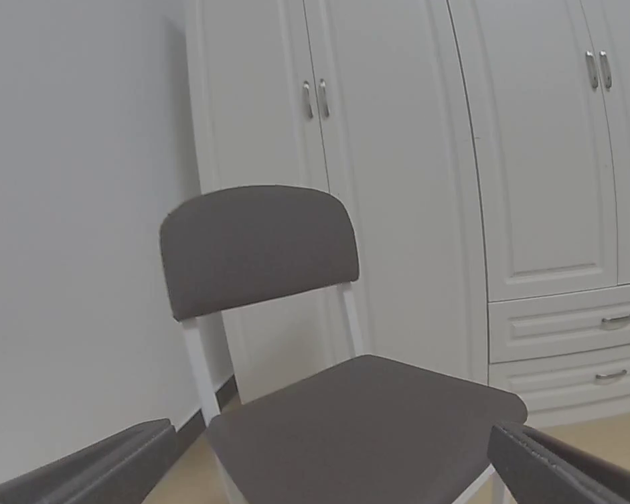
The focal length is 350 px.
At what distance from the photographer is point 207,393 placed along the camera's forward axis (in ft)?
1.761

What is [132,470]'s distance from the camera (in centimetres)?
7.1

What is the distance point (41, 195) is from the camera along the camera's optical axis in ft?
2.310

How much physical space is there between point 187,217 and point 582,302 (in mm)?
1002

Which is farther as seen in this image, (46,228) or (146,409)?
(146,409)

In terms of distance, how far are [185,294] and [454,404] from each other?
17.38 inches

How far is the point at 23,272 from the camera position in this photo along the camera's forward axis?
2.101 ft

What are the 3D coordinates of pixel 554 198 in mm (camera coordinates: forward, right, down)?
(797, 634, -144)

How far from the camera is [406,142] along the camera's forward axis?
0.871 metres

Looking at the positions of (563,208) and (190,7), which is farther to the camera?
(190,7)

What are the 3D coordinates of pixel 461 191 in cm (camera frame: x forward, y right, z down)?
(85.5, 38.2, -15.9)

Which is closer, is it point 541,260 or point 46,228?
point 46,228

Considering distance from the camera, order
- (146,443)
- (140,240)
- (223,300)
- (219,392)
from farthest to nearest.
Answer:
(219,392)
(140,240)
(223,300)
(146,443)

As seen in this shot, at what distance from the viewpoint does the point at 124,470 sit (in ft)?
0.222

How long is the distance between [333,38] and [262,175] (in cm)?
43.6

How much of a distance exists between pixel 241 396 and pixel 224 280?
70.9cm

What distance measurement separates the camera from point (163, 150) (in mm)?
1188

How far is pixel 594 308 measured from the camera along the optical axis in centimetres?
79.5

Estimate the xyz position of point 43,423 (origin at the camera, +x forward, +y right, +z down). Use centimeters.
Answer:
(61.5, -62.1, 38.6)

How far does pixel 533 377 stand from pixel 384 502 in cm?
80.7

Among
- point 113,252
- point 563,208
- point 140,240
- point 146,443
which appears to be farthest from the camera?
point 140,240

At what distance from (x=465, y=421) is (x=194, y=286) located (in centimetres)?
44.4

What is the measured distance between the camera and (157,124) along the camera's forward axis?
1.159 m
